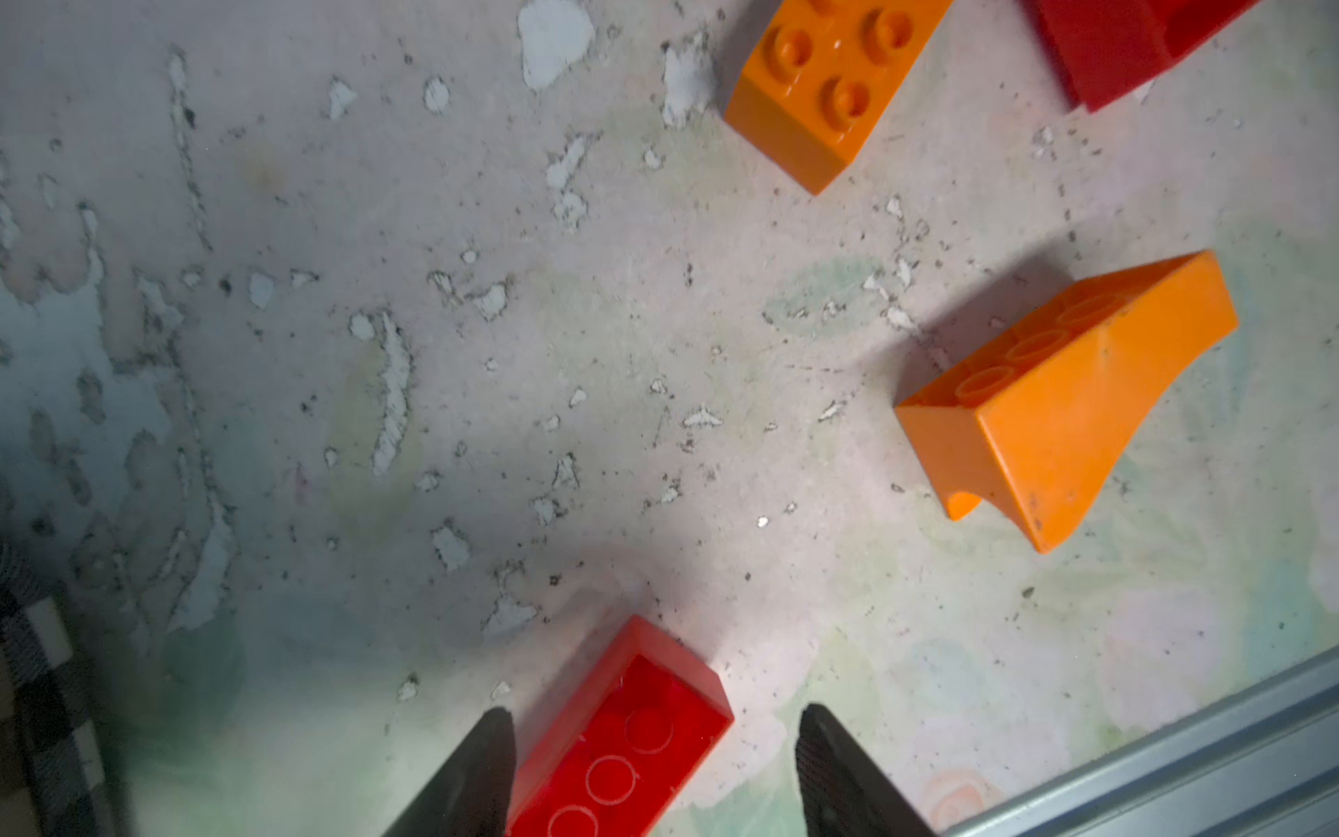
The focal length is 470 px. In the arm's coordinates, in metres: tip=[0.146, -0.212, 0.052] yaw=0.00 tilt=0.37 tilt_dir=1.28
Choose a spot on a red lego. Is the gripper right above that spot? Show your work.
Red lego: pixel (625, 745)
Going straight down, the gripper lands at: (646, 665)
Offset right in the image ≈ -0.005 m
Offset up in the image ≈ -0.017 m
Image right, in the arm's axes = (cos(yaw), sin(yaw)) = (cos(0.00), sin(0.00)) = (1.000, 0.000)
Image up, in the arm's axes = (-sin(yaw), cos(yaw)) = (0.000, 1.000)
Move = offset right * image right + offset up * image up = -0.005 * (1.000, 0.000) + (-0.017) * (0.000, 1.000) = (-0.005, -0.017) m
Goal = tip + move = (0.146, -0.212) + (-0.005, -0.017) = (0.141, -0.229) m
Length of the move = sqrt((-0.005)^2 + (-0.017)^2) = 0.018 m
Lined up (within 0.02 m)? 0.018 < 0.02, so yes
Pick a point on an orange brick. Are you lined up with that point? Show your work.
Orange brick: pixel (834, 56)
Going straight down, the gripper lands at: (646, 665)
Offset right in the image ≈ 0.043 m
Offset up in the image ≈ 0.130 m
Image right, in the arm's axes = (cos(yaw), sin(yaw)) = (cos(0.00), sin(0.00)) = (1.000, 0.000)
Image up, in the arm's axes = (-sin(yaw), cos(yaw)) = (0.000, 1.000)
Move = offset right * image right + offset up * image up = 0.043 * (1.000, 0.000) + 0.130 * (0.000, 1.000) = (0.043, 0.130) m
Goal = tip + move = (0.146, -0.212) + (0.043, 0.130) = (0.189, -0.082) m
Length of the move = sqrt(0.043^2 + 0.130^2) = 0.137 m
Lined up (within 0.02 m)? 0.137 >= 0.02, so no
